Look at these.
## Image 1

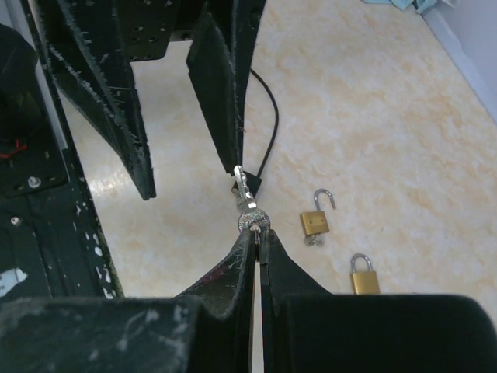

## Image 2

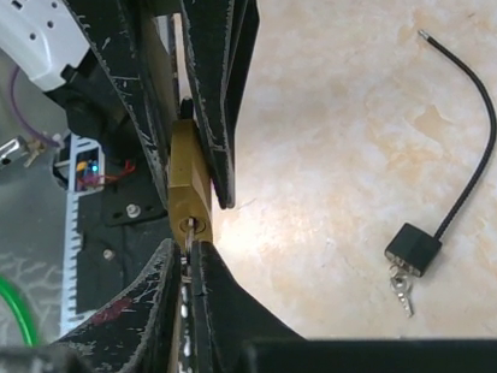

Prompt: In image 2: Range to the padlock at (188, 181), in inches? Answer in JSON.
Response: {"value_in": 6.1}

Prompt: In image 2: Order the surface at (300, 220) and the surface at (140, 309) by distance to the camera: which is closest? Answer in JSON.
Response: {"value": "surface at (140, 309)"}

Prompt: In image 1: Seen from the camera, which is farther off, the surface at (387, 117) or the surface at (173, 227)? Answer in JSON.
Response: {"value": "surface at (387, 117)"}

